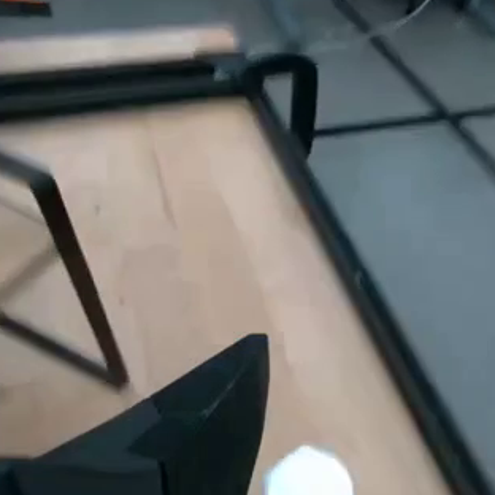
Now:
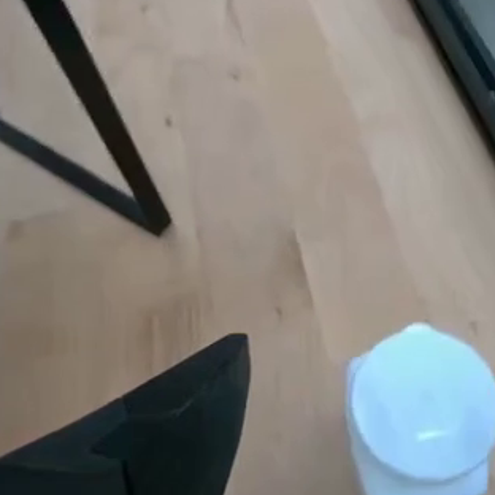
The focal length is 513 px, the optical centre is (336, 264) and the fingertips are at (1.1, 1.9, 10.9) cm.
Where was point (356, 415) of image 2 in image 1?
out of view
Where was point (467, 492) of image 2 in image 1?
out of view
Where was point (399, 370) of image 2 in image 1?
[294, 475]
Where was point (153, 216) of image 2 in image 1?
[116, 374]
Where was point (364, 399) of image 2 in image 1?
[275, 493]
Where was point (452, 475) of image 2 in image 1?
out of view
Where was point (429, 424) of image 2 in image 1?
out of view
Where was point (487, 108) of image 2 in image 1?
[357, 286]
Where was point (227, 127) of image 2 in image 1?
[167, 303]
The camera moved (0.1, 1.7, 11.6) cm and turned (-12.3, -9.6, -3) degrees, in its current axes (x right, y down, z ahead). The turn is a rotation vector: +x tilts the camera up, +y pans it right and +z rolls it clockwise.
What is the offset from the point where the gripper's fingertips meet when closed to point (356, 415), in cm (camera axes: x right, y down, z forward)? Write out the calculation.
Same point in image 1: out of view, so can't triangulate
Estimated depth ≈ 13.0 cm
Right of the camera = (x - centre x) × depth / focal length = (356 - 336) × 13.0 / 513 = 0.5 cm
Down from the camera = (y - centre y) × depth / focal length = (415 - 264) × 13.0 / 513 = 3.8 cm
From the fingertips = (right, down, depth) - fingertips = (0.5, 3.8, 13.0) - (1.1, 1.9, 10.9) = (-0.6, 1.9, 2.1) cm
Between the fingers? no
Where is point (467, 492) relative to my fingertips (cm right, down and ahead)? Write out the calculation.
Same point in image 1: out of view, so can't triangulate
Estimated depth ≈ 13.9 cm
Right of the camera = (x - centre x) × depth / focal length = (467 - 336) × 13.9 / 513 = 3.5 cm
Down from the camera = (y - centre y) × depth / focal length = (492 - 264) × 13.9 / 513 = 6.2 cm
From the fingertips = (right, down, depth) - fingertips = (3.5, 6.2, 13.9) - (1.1, 1.9, 10.9) = (2.4, 4.3, 3.0) cm
Between the fingers? no
